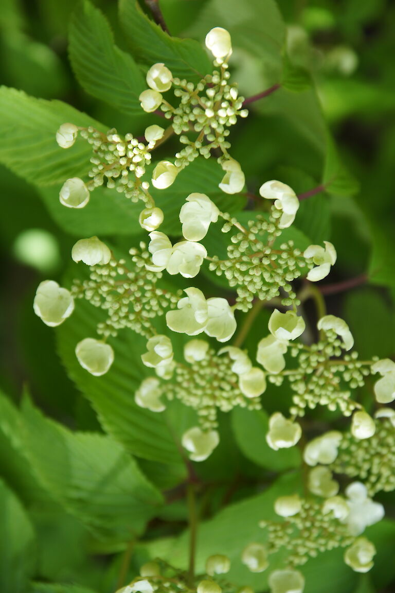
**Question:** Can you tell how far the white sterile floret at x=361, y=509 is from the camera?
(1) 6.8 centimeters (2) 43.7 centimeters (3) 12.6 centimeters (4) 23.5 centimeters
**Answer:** (4)

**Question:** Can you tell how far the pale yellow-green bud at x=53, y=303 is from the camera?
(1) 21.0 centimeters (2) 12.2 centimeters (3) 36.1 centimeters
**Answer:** (1)

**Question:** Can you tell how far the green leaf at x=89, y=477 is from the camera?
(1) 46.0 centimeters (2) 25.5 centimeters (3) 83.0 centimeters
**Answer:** (2)

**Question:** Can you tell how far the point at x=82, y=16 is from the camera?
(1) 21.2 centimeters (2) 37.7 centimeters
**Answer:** (1)

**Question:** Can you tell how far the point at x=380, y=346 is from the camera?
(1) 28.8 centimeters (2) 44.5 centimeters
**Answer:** (1)

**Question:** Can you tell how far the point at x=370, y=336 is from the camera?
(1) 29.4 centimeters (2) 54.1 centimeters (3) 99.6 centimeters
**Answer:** (1)

